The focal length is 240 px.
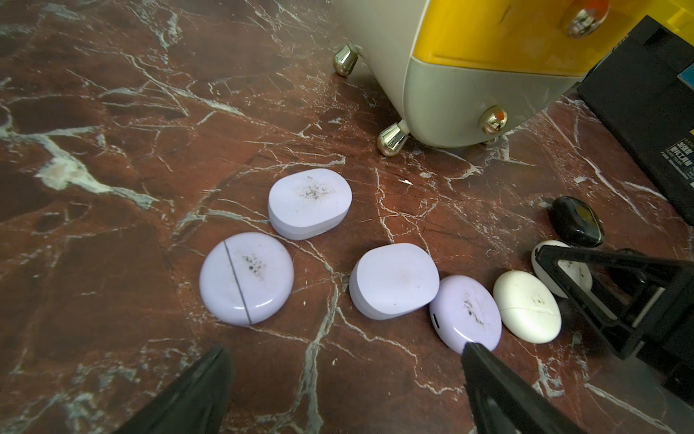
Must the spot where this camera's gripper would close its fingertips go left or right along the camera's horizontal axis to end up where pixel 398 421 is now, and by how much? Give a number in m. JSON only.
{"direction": "right", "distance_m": 0.029}

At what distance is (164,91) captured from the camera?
20.8cm

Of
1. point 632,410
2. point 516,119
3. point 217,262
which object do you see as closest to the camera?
point 217,262

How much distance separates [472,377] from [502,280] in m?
0.126

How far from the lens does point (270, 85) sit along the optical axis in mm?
251

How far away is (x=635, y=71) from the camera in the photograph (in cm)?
43.1

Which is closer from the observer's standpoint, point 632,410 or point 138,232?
point 138,232

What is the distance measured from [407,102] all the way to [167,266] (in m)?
0.187

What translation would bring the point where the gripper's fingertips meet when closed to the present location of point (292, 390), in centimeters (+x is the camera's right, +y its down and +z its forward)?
(-2.9, 3.7, 3.4)

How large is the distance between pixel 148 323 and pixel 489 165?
33.8 cm

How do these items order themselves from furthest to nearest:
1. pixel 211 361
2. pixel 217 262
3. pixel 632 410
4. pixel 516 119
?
pixel 516 119 > pixel 632 410 > pixel 217 262 > pixel 211 361

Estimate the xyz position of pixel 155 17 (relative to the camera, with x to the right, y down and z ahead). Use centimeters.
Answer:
(-20.0, -19.5, 25.4)

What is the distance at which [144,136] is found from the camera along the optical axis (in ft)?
0.593

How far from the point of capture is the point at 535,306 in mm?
177

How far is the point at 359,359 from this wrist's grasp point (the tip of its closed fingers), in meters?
0.060

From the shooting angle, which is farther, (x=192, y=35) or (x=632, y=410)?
(x=192, y=35)

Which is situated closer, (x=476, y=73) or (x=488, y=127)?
(x=476, y=73)

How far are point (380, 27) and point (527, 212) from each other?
0.759ft

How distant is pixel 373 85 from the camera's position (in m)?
0.308

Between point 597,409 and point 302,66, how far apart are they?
15.33 inches

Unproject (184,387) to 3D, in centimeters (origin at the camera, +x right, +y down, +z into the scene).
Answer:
(-4.7, 4.7, 7.0)

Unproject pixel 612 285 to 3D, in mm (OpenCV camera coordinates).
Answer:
(269, 67, 246)

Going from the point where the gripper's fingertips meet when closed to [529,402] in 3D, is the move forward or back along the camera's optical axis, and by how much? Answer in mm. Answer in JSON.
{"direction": "back", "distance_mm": 31}

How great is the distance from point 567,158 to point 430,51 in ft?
1.141

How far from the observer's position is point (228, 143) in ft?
0.654

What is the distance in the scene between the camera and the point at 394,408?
0.455 ft

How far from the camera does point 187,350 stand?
4.95 inches
